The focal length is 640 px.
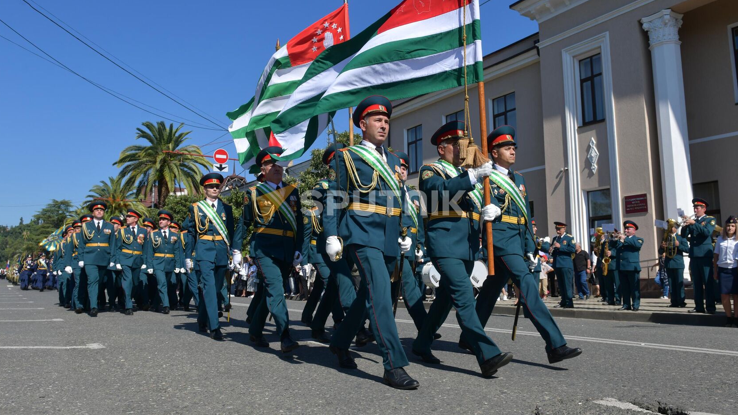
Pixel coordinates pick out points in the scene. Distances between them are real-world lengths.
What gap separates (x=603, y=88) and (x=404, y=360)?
1659cm

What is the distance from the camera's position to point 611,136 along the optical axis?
60.9 feet

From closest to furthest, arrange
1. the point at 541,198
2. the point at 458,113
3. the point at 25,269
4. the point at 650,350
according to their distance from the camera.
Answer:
the point at 650,350 → the point at 541,198 → the point at 458,113 → the point at 25,269

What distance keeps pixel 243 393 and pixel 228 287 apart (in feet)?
14.7

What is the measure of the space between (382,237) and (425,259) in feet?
16.3

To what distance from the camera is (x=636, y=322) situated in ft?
35.8

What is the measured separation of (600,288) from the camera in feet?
57.8

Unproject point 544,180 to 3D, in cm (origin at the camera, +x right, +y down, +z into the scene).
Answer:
(597, -93, 2193)

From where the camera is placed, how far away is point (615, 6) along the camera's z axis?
18477mm

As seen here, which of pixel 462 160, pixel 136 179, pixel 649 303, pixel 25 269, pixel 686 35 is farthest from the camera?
pixel 25 269

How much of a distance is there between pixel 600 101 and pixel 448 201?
15809mm

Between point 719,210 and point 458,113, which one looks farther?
point 458,113

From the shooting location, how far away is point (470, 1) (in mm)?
6597

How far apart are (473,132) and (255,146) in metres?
12.8

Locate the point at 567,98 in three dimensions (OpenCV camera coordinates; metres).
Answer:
(6.19, -3.40, 20.08)

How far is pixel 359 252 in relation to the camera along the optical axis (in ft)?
16.2

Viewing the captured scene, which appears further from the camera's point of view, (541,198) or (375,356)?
(541,198)

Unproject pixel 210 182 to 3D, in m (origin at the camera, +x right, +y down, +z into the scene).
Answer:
(-2.12, -0.33, 8.56)

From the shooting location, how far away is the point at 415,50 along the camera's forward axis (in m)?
6.93

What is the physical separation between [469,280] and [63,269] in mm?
13544

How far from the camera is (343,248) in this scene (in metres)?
5.13

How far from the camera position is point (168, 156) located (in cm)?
3774

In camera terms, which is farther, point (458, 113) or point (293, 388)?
point (458, 113)
